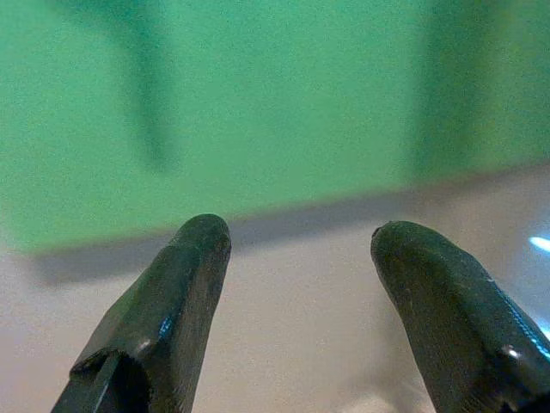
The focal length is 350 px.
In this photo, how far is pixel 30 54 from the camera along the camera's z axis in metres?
0.182

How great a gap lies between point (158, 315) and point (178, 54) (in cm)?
18.4

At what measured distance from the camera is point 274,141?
0.847 ft

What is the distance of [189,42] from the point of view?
0.205 meters

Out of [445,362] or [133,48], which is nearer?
[445,362]

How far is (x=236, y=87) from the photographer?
0.747ft

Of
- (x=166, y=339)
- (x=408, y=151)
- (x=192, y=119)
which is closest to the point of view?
(x=166, y=339)

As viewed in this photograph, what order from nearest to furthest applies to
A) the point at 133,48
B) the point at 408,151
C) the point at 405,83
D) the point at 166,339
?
the point at 166,339 < the point at 133,48 < the point at 405,83 < the point at 408,151

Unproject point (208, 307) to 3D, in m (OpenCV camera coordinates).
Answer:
(-0.017, 0.024, 0.084)

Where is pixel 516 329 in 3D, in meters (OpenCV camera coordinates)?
(0.040, 0.021, 0.059)

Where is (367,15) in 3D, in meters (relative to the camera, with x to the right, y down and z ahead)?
(0.060, -0.128, 0.234)

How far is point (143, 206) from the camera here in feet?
0.821

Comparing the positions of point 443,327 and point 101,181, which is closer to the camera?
point 443,327

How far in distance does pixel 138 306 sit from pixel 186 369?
0.017 m

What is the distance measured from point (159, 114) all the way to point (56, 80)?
56mm

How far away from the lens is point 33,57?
18.3cm

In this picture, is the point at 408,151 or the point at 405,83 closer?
the point at 405,83

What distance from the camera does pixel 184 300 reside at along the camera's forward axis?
66mm

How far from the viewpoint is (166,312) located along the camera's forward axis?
0.205 ft

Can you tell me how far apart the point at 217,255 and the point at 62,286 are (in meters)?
0.241

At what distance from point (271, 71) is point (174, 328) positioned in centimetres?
20.2

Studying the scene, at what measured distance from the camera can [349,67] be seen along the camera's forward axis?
249mm

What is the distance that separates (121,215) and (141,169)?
1.52 inches
